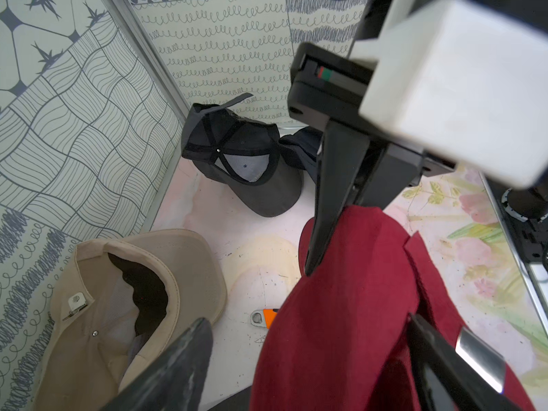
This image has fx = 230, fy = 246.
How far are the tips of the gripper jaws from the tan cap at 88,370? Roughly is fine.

About 45 cm

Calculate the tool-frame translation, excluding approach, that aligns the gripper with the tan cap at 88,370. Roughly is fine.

32 cm left and 28 cm down

